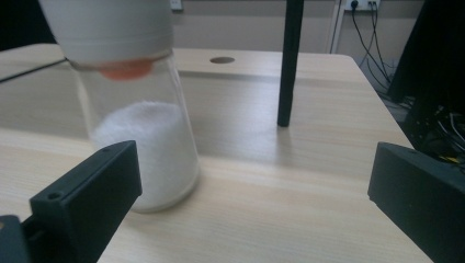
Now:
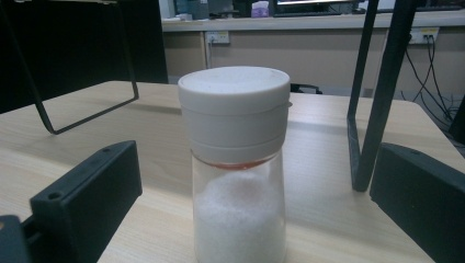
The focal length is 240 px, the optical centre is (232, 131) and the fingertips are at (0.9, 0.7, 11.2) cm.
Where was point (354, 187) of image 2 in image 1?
[278, 123]
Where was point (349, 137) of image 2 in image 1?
[280, 84]
